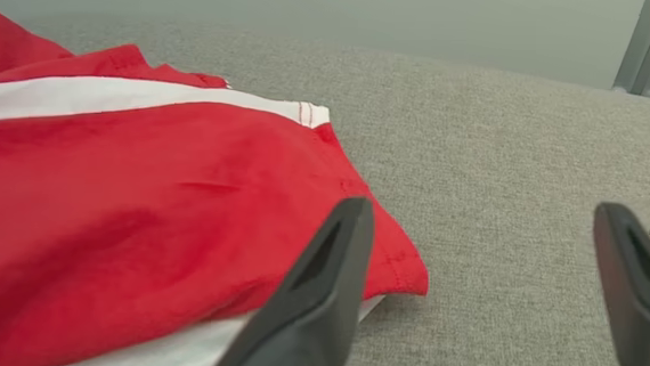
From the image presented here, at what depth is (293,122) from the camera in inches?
10.99

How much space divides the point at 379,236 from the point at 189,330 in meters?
0.074

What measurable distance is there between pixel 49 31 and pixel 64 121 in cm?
19.0

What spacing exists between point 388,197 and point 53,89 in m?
0.143

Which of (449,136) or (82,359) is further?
(449,136)

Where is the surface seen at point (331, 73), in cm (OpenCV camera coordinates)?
(0.5, -7.2, 37.9)

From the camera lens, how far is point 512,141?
1.060ft

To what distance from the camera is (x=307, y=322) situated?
0.084 m

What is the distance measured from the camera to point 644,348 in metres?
0.074

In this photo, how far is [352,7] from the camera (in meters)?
0.651

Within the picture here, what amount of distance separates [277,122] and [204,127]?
0.034 m

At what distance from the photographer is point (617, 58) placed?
66.8cm

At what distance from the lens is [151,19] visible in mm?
423

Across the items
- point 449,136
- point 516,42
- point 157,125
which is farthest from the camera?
point 516,42

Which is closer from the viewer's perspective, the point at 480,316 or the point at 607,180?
the point at 480,316

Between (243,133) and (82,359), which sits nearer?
(82,359)

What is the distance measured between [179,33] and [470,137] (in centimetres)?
21.1

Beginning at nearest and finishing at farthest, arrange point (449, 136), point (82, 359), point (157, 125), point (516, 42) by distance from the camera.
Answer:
point (82, 359) → point (157, 125) → point (449, 136) → point (516, 42)

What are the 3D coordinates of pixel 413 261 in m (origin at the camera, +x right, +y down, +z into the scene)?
(0.034, 0.031, 0.215)

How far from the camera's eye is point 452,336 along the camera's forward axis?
8.37 inches

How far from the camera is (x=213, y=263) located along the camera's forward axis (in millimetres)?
202

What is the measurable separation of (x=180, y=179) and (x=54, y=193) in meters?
0.039

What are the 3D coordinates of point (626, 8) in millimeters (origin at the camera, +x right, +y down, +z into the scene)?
(370, -221, 629)
